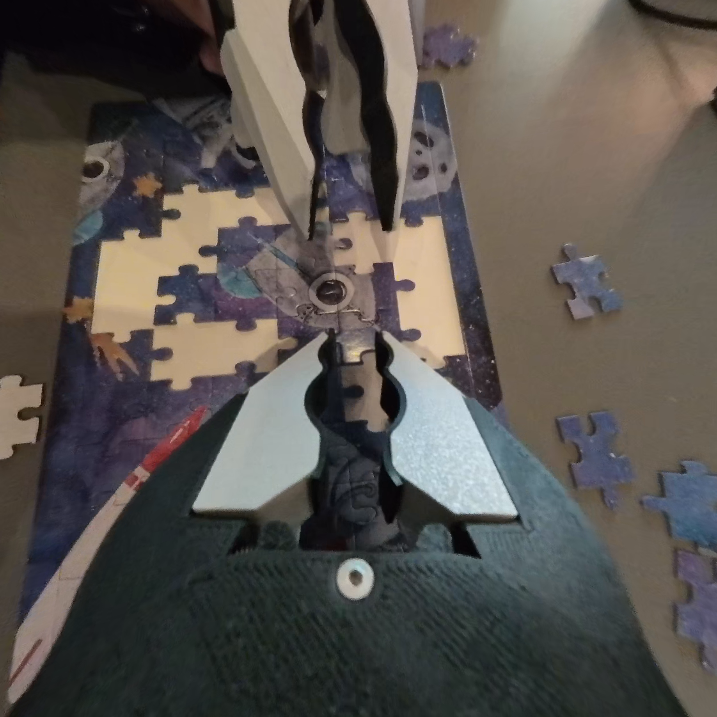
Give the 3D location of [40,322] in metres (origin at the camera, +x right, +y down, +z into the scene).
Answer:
(-0.161, -0.018, 0.159)

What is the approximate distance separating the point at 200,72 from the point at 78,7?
3.16 inches

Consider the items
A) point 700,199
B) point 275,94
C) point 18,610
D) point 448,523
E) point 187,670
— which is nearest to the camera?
point 187,670

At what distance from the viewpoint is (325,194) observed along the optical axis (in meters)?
0.179

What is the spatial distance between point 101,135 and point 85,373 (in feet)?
0.479

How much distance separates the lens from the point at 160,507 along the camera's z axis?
64mm

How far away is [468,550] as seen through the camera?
6.2 cm

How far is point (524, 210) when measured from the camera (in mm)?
178

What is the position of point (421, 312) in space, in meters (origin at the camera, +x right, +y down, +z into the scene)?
(0.033, -0.024, 0.163)

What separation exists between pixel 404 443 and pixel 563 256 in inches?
6.13

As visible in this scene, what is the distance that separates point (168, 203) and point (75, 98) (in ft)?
0.334

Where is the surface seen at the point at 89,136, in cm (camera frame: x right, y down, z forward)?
(-16.0, -13.2, 18.8)

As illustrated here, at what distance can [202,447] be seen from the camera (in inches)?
3.03

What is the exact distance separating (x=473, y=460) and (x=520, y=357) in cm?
10.1

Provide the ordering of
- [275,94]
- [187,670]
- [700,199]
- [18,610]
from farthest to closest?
[700,199], [18,610], [275,94], [187,670]

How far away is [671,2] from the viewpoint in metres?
0.220

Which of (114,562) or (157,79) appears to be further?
(157,79)

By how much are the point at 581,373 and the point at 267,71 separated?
0.589 ft

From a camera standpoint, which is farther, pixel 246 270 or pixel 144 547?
pixel 246 270

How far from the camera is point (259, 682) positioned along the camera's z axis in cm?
4.0

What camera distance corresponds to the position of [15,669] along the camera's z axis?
0.122m

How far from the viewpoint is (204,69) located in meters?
0.202
